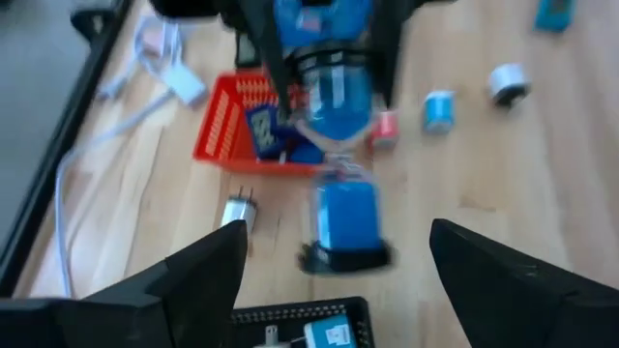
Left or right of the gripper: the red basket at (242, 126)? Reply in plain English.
In this image, the red basket at (242, 126) sits on the gripper's left.
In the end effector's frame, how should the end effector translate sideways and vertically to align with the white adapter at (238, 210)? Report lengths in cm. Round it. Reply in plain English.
In the tool frame, pointing the fingers straight at the white adapter at (238, 210) calls for a shift of 9 cm left and 9 cm down.
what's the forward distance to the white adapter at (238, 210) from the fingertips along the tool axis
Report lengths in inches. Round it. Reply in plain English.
Depth-wise, along the approach, the white adapter at (238, 210) lies in front of the fingers by 8 in.
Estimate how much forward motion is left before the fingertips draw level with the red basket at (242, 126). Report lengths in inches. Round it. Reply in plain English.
The gripper's remaining advance to be level with the red basket at (242, 126) is 12 in.
